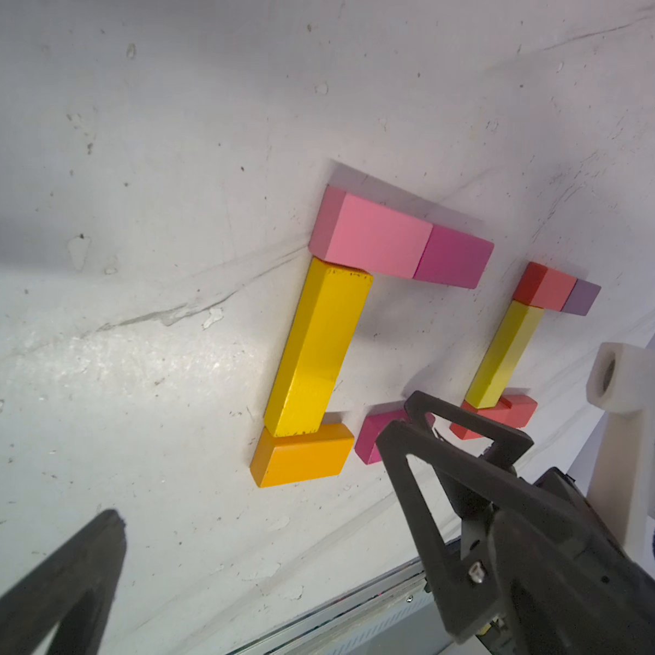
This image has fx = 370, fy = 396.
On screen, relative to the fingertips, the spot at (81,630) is lower.
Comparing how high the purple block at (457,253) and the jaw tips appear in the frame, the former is higher.
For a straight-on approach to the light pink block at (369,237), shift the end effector 27 millimetres right and 44 millimetres up.
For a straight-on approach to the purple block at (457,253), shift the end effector 82 millimetres right and 27 millimetres up.
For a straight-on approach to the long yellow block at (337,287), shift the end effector 12 millimetres right and 24 millimetres up.
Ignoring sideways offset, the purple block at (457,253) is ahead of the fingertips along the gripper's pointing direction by 139 millimetres.
